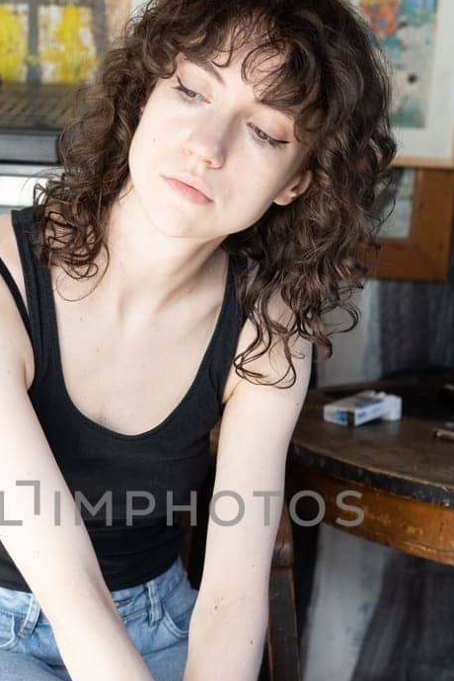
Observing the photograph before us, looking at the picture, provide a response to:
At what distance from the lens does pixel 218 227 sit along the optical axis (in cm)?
143

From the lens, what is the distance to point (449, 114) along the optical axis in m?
2.42

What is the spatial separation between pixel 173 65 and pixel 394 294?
1.11 meters

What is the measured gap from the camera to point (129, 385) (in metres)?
1.50

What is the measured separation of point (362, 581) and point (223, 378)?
1064 mm

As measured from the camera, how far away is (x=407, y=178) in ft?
8.02

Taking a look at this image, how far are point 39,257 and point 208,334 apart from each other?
0.70ft

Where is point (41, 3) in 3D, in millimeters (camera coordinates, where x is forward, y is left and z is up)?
(2378, 314, 565)

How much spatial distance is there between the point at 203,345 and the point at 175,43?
33 cm

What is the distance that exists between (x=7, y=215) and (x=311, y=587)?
120 centimetres

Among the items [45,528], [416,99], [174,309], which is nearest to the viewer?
[45,528]

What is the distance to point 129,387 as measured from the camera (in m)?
1.50

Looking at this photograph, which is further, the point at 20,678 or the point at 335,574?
the point at 335,574

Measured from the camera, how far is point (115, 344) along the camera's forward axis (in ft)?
4.90

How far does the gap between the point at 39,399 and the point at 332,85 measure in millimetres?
437

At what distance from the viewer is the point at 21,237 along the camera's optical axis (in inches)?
59.0

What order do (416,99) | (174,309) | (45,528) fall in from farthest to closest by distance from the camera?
1. (416,99)
2. (174,309)
3. (45,528)

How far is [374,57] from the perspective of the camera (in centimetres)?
149

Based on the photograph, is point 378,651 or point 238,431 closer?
point 238,431

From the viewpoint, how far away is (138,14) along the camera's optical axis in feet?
5.25

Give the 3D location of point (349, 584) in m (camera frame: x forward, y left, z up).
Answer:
(2.50, -0.23, -0.45)

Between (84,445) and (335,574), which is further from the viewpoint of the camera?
(335,574)

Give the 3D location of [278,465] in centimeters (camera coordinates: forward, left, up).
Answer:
(154, -6, -14)
